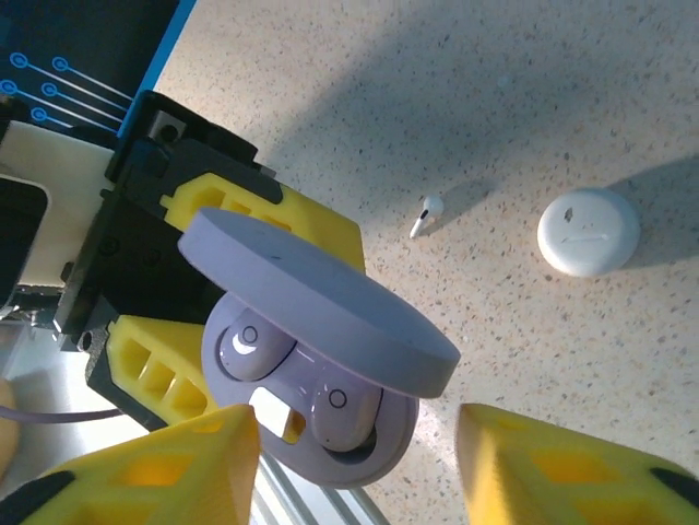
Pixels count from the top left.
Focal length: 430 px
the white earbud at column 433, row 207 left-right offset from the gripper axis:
0.05 m to the right
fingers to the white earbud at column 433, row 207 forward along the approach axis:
0.21 m
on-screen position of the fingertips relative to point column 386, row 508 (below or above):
above
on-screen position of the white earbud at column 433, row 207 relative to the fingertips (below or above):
above
